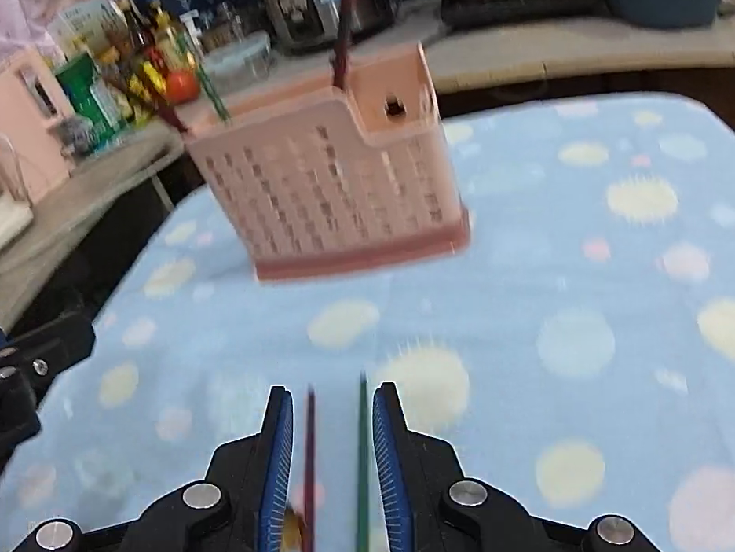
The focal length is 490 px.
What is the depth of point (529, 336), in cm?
27.5
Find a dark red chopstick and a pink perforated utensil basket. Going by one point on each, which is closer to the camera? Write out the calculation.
Dark red chopstick: at (308, 476), depth ≈ 26.0 cm
Pink perforated utensil basket: at (330, 181), depth ≈ 33.7 cm
Compare the depths: 26.0 < 33.7
Closer: dark red chopstick
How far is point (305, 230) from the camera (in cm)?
37.3
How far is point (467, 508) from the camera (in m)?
0.068
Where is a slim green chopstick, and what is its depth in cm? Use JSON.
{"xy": [360, 550], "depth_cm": 21.5}
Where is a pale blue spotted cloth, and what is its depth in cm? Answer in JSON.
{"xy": [644, 337], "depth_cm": 23.9}
